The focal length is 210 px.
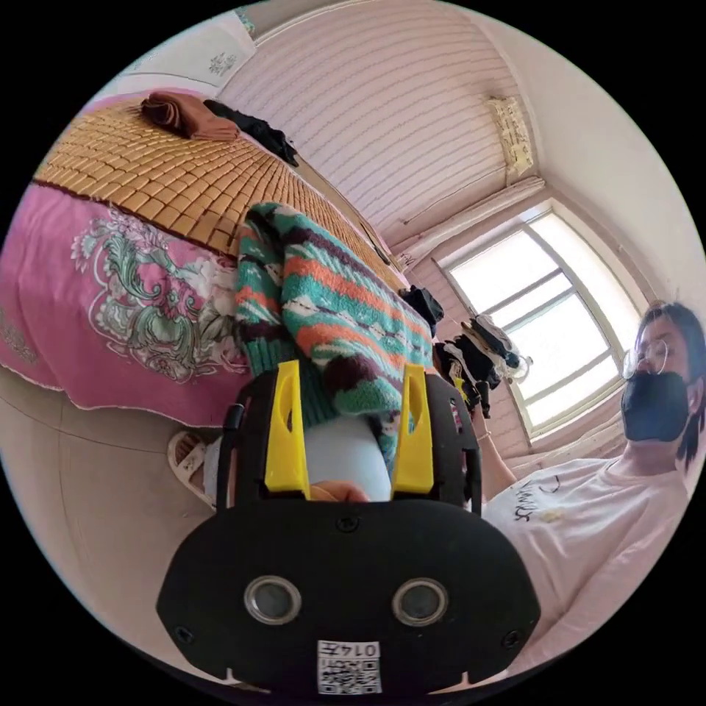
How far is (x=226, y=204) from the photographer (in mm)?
228

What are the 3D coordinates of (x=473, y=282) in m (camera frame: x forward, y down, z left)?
(2.133, -0.934, -1.390)

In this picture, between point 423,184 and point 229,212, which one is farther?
point 423,184

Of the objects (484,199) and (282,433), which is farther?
(484,199)

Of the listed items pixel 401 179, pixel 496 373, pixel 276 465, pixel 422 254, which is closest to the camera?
pixel 276 465

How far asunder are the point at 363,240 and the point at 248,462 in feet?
4.054

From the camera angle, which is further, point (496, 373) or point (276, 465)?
point (496, 373)

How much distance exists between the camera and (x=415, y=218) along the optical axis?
2.088 m

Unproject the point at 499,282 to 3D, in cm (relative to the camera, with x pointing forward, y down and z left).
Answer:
(195.4, -90.7, -165.3)

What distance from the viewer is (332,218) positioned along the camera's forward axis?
2.397 feet

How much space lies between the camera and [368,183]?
5.362ft

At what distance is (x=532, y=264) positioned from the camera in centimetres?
171.6

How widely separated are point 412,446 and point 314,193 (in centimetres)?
109.7

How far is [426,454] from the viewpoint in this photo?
0.070 meters

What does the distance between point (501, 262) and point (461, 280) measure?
57.1 cm

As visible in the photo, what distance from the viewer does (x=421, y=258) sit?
2.279m

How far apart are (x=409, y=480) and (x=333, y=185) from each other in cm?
232.9

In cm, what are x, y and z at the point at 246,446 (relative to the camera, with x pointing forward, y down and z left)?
(7.0, 3.3, 4.2)

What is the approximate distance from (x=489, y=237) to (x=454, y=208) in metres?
0.563

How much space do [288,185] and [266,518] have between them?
2.716ft

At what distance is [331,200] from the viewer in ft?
3.337

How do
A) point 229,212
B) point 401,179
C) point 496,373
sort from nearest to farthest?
point 229,212 → point 496,373 → point 401,179

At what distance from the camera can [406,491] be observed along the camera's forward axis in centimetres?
6.0
